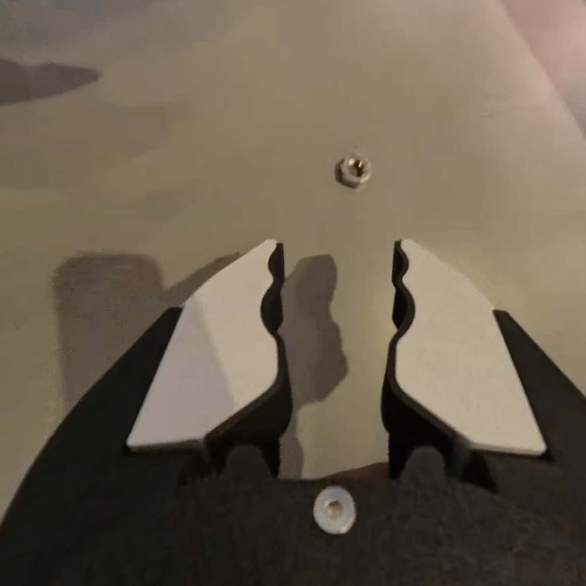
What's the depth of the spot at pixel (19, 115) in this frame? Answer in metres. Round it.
It's roughly 0.20 meters from the lens.
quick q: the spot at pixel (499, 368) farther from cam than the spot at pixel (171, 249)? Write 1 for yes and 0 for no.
0
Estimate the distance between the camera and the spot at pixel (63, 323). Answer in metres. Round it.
Roughly 0.20 meters.
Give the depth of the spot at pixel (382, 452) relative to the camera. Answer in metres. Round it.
0.19 meters or so.
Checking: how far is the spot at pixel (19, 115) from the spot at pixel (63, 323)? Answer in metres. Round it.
I get 0.12 meters.
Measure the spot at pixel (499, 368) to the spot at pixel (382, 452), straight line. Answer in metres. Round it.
That's roughly 0.14 meters.
